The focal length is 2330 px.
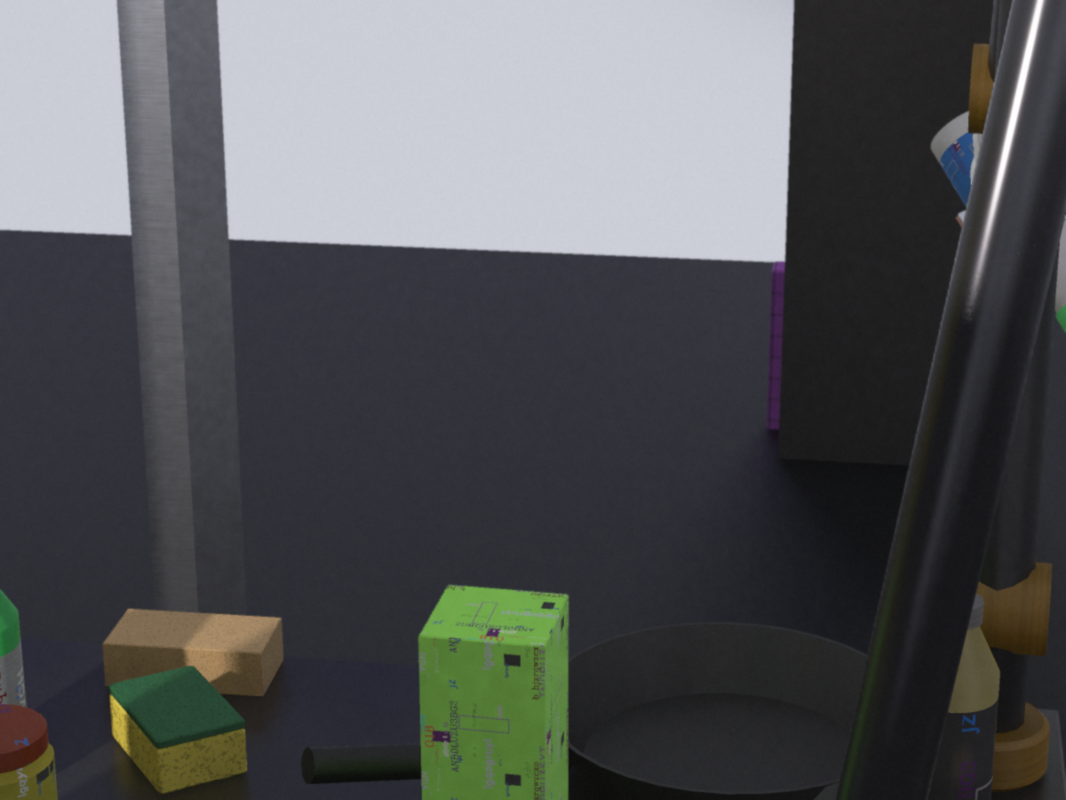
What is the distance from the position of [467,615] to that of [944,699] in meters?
0.27

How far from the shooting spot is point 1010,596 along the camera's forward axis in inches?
56.84

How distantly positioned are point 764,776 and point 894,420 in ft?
10.15

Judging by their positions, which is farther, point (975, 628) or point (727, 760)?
point (727, 760)

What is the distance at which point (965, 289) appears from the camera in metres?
1.08

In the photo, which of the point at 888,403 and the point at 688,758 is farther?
the point at 888,403

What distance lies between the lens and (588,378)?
16.596ft

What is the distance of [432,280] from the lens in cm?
575.4

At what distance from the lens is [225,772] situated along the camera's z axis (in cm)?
149.4

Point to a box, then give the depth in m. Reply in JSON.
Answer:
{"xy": [199, 644], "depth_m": 1.605}

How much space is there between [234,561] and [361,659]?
95.3 centimetres

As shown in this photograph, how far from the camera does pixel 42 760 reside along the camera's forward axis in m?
1.31

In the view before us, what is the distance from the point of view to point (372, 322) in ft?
17.84

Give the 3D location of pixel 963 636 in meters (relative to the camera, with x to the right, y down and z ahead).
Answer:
(0.212, 0.116, 1.146)

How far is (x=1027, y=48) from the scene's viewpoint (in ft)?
3.42

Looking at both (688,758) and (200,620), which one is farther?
(200,620)

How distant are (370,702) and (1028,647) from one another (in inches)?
17.61

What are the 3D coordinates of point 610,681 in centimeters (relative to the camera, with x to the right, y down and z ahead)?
(5.3, 19.0, 157.5)
